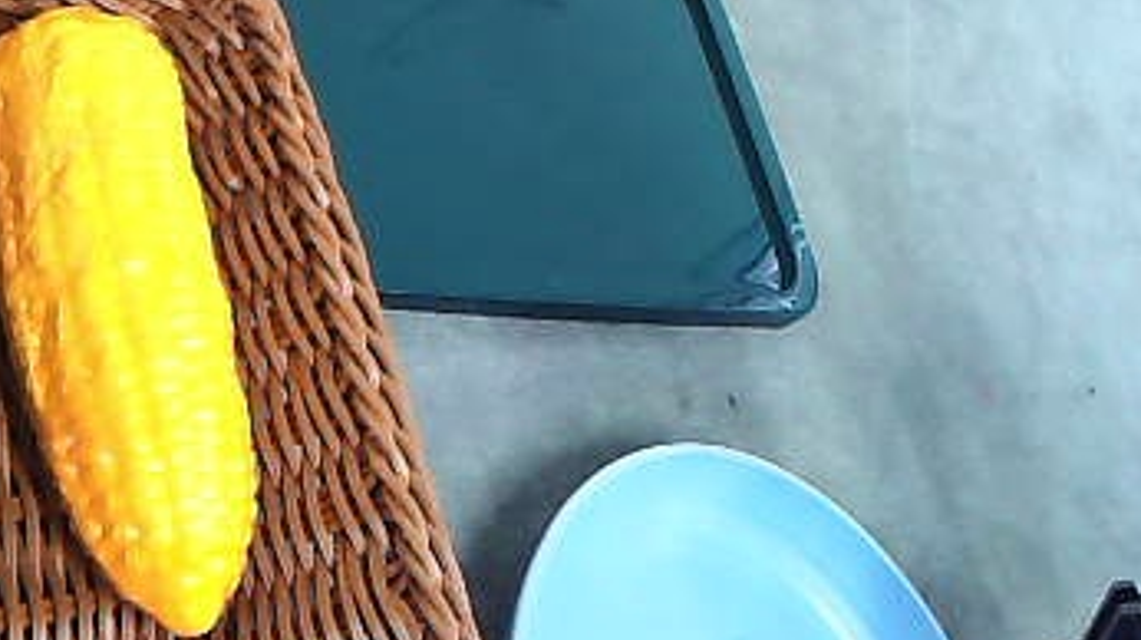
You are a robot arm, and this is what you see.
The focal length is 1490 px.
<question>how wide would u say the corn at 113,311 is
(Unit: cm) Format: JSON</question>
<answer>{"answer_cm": 4.6}</answer>
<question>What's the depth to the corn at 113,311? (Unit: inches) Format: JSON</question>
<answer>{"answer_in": 11.9}</answer>
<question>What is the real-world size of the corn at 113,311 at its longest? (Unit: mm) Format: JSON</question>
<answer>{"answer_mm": 137}</answer>
